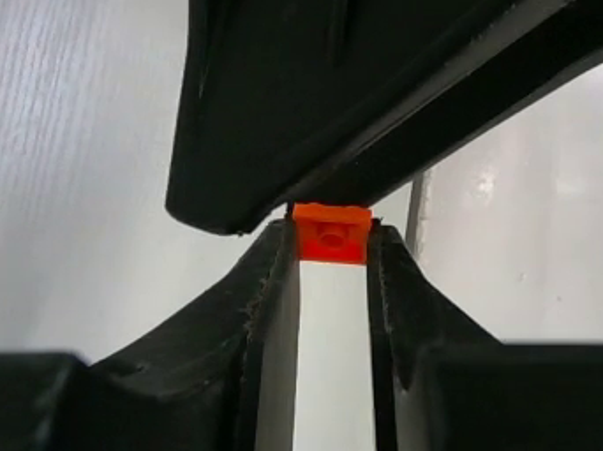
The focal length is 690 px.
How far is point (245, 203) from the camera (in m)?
0.103
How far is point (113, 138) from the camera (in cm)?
26.9
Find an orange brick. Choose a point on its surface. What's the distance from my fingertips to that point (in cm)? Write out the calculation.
Where the fingertips would meet: at (335, 241), depth: about 14.9 cm
Orange brick: at (330, 235), depth: about 14.4 cm
Forward = object depth - fingertip depth = 14.4 - 14.9 = -0.5 cm
Right of the fingertips: about -0.1 cm
Down from the fingertips: about -0.2 cm
Straight-line distance = sqrt(forward^2 + right^2 + down^2) = sqrt((-0.5)^2 + (-0.1)^2 + (-0.2)^2) = 0.5 cm
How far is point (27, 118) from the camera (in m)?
0.242
